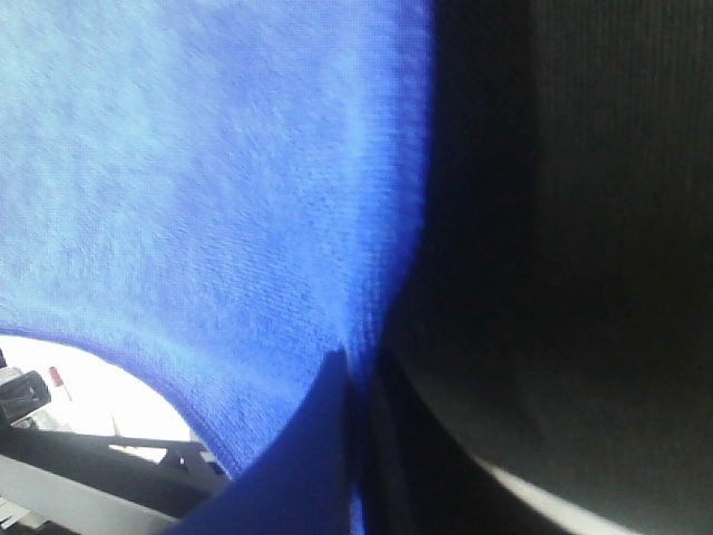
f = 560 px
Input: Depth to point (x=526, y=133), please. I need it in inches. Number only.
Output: 4.6
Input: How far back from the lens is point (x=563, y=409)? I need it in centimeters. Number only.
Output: 13.9
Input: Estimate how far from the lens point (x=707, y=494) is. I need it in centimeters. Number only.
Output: 12.6
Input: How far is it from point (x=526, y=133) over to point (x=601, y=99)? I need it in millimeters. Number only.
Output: 16
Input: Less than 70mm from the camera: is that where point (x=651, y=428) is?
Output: no
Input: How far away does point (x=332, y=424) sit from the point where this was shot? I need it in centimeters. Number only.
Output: 8.6
